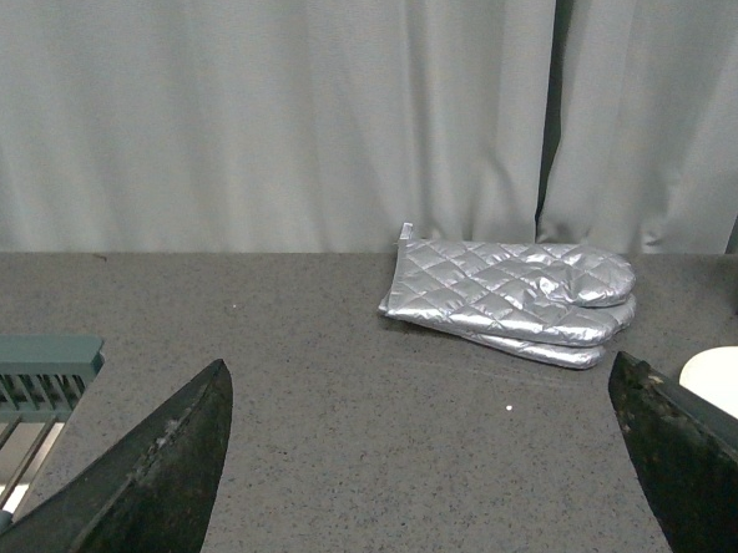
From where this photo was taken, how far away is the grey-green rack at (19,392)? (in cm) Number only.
47.0
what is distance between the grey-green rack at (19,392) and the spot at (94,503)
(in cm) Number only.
51.2
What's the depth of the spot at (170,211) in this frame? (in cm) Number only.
61.7
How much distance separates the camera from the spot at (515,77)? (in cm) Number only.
52.3
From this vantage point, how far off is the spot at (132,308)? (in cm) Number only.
54.2
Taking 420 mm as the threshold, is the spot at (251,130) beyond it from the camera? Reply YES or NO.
YES
